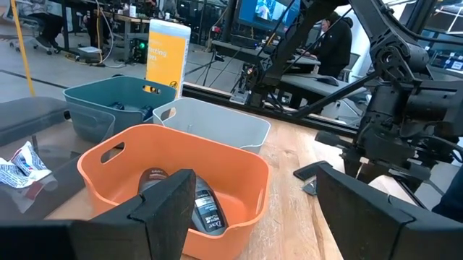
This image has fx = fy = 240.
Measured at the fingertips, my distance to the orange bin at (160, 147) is 27.3 cm.
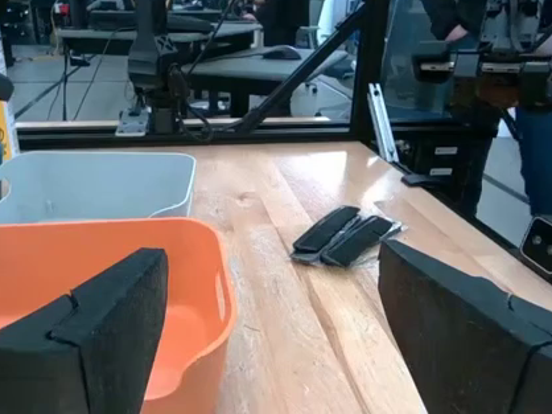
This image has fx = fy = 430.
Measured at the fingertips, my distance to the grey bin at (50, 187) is 43.0 cm.
